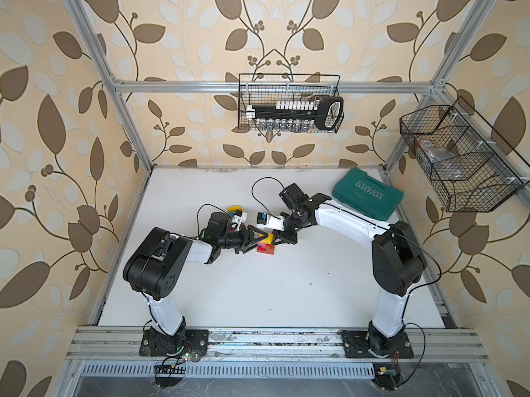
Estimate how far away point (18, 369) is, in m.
0.61
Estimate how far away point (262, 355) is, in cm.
74.8
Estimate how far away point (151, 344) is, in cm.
75.1
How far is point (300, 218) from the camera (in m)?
0.70
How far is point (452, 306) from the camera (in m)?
0.87
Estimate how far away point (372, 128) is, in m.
1.09
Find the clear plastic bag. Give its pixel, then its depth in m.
(433, 154), 0.739 m
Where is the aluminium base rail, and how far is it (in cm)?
(96, 352), 74.1 cm
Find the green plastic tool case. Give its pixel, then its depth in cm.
(355, 189), 108.4 cm
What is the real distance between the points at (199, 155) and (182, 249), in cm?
76.0
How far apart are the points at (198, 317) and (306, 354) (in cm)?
37.2
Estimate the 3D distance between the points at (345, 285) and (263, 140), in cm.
68.2
